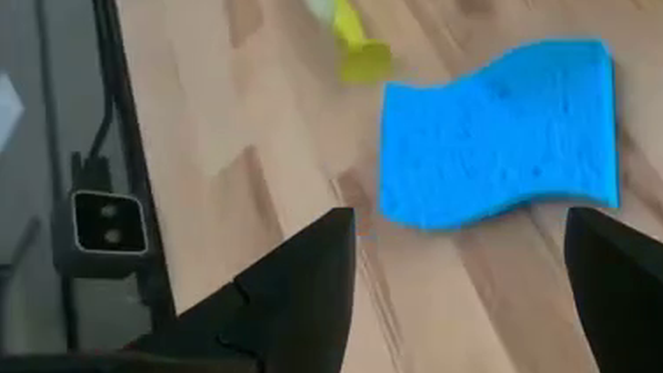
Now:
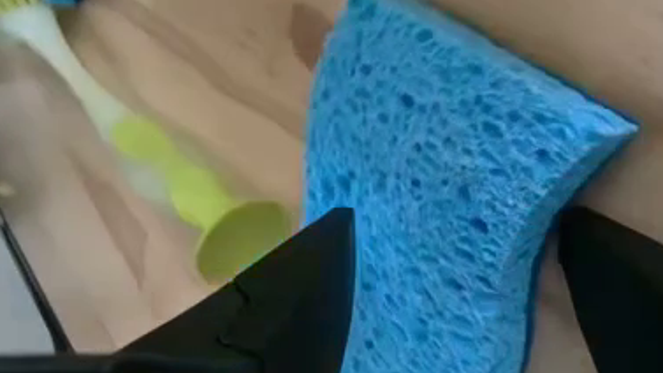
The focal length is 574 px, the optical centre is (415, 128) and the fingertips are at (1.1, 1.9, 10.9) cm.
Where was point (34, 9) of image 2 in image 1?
out of view
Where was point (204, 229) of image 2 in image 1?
[349, 45]
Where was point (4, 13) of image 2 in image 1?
out of view
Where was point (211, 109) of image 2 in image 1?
out of view
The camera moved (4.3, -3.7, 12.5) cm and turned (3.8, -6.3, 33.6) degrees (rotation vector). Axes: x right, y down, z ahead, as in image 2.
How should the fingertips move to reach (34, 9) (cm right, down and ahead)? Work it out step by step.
Same point in image 1: out of view, so can't triangulate
Depth ≈ 26.5 cm
Right of the camera ≈ -17.9 cm
Down from the camera ≈ -5.5 cm
From the fingertips = (right, down, depth) - fingertips = (-17.9, -5.5, 26.5) - (1.1, 1.9, 10.9) = (-19.0, -7.4, 15.6) cm
Between the fingers? no
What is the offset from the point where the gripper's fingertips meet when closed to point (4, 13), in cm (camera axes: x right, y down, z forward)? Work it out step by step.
Same point in image 1: out of view, so can't triangulate
Depth ≈ 26.8 cm
Right of the camera ≈ -19.5 cm
Down from the camera ≈ -5.4 cm
From the fingertips = (right, down, depth) - fingertips = (-19.5, -5.4, 26.8) - (1.1, 1.9, 10.9) = (-20.6, -7.3, 15.9) cm
Between the fingers? no
